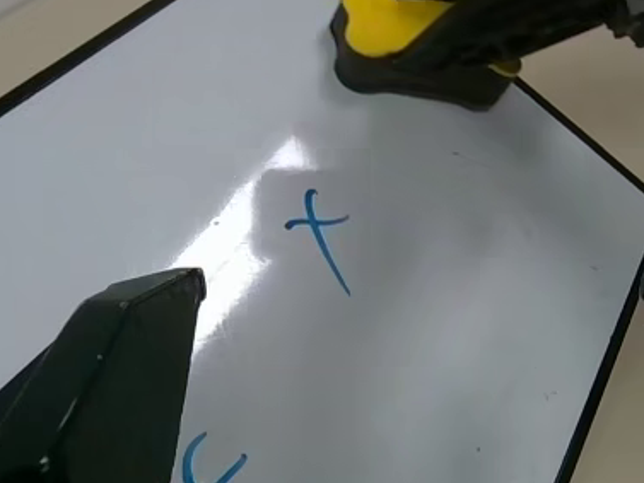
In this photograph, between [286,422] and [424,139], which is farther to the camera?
[424,139]

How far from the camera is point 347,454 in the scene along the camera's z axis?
18.5 centimetres

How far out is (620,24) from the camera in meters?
0.211

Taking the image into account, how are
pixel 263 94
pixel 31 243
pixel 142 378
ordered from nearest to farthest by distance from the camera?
pixel 142 378
pixel 31 243
pixel 263 94

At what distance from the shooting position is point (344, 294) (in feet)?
0.672

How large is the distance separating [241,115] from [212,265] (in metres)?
0.053

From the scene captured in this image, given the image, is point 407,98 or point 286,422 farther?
point 407,98

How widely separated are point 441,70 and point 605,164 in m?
0.089

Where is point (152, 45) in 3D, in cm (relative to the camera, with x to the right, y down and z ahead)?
(-5.4, -6.2, 21.7)

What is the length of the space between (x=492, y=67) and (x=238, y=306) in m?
0.126

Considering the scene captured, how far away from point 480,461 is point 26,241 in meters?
0.141

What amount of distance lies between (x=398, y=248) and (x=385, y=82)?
62 mm

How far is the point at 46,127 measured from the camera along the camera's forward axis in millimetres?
193

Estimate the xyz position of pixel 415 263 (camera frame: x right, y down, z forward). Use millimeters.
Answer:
(31, 7, 219)

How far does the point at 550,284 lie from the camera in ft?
0.775

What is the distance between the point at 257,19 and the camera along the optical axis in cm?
23.7

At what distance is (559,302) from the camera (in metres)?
0.234

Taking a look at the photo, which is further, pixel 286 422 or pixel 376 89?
pixel 376 89

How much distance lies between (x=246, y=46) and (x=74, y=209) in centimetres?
8.4

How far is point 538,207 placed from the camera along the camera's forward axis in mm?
249

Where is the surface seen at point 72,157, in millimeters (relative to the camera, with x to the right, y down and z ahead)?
(-69, -23, 192)

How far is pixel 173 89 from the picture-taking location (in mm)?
213

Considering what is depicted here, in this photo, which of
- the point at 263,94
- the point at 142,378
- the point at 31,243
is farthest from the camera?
the point at 263,94
